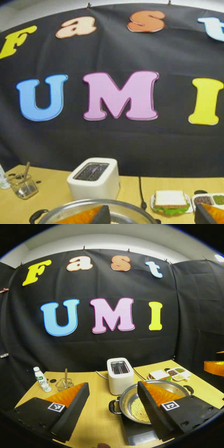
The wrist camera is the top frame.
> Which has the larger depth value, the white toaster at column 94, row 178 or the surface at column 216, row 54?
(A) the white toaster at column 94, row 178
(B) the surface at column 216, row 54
(B)
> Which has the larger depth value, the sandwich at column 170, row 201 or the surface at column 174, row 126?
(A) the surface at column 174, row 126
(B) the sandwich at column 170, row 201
(A)
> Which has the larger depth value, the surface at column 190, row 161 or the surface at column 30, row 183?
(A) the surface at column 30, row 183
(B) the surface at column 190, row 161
(B)
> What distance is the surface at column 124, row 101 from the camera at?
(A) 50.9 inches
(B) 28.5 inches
(B)
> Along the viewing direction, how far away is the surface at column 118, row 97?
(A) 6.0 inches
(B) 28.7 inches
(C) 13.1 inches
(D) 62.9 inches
(B)
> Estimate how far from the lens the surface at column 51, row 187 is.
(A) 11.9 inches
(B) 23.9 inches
(B)
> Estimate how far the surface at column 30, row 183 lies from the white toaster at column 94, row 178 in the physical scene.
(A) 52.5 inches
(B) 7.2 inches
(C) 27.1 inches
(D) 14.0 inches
(D)
